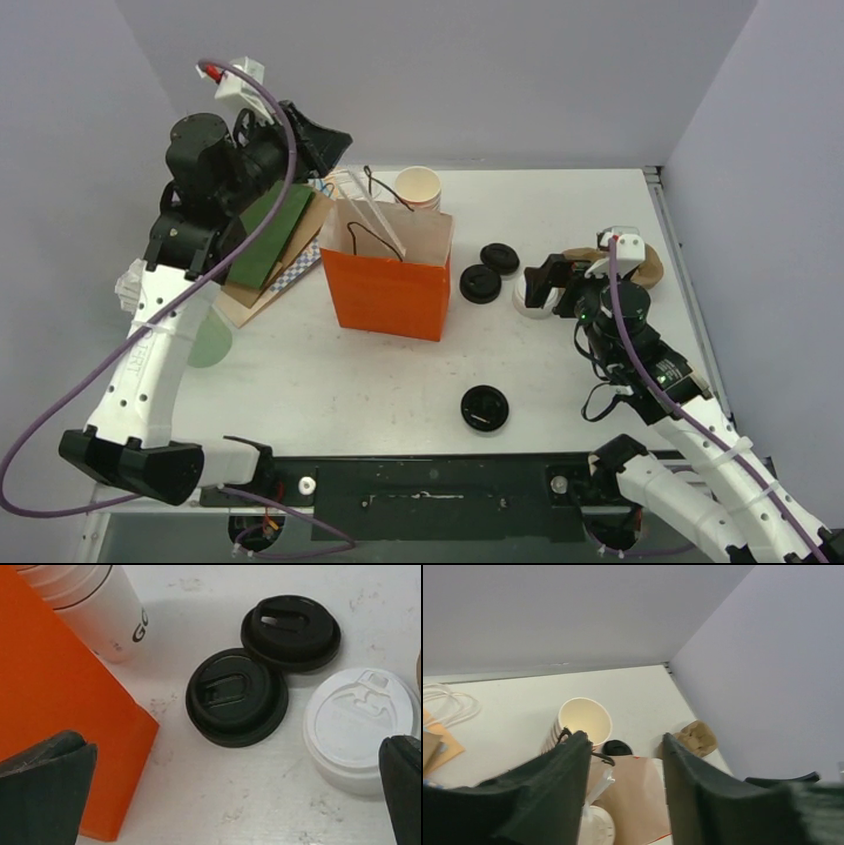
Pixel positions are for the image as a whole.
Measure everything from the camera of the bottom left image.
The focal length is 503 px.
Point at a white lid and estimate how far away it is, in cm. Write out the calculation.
Position in the image: (362, 722)
Edge pixels: (325, 777), (395, 676)
Apparent size = sqrt((395 - 325)^2 + (777 - 676)^2) = 123 px
True size ≈ 9.0 cm
Depth = focal length * true size / apparent size = 503 * 9.0 / 123 = 36.8 cm
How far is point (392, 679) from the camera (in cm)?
36.5
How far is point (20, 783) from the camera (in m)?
0.103
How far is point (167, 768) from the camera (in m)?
0.440
